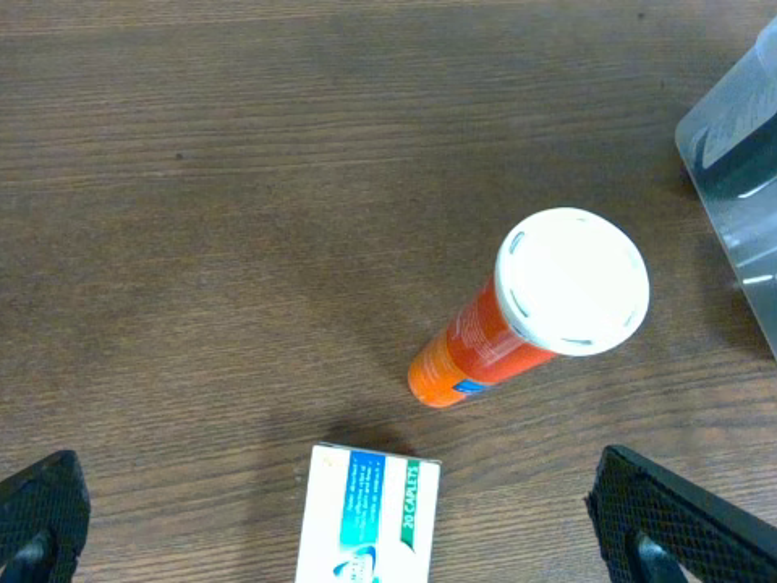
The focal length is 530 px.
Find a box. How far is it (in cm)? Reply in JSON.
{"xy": [369, 509], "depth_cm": 19.9}
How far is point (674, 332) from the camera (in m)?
0.26
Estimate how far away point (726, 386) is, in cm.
25.2
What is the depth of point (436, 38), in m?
0.31
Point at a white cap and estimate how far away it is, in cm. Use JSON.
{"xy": [572, 277], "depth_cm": 11.7}
